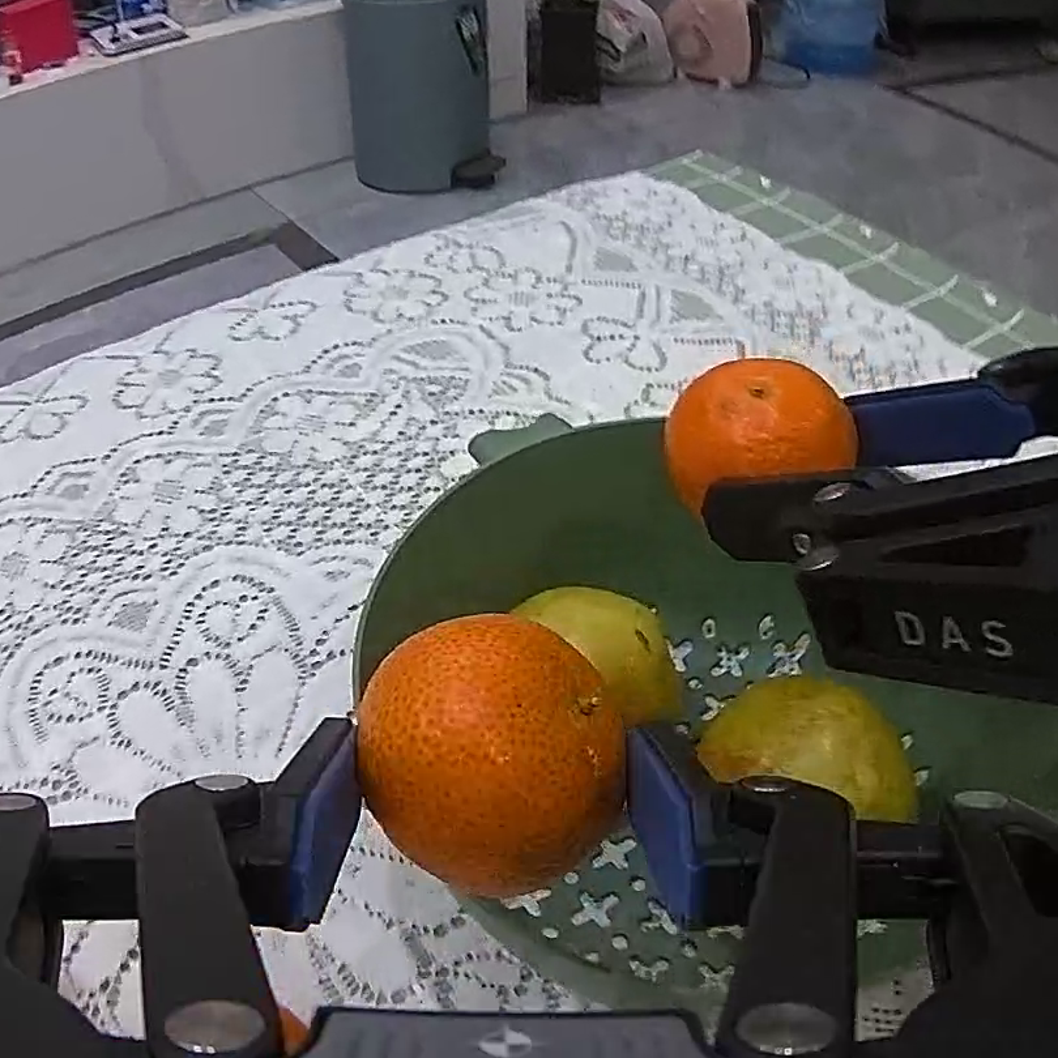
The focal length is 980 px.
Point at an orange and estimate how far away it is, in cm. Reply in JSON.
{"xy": [487, 745], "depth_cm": 13.0}
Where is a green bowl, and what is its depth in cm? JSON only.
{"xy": [561, 503], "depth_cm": 31.6}
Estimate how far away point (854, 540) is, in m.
0.149
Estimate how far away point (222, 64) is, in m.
1.529
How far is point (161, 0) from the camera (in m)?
1.565
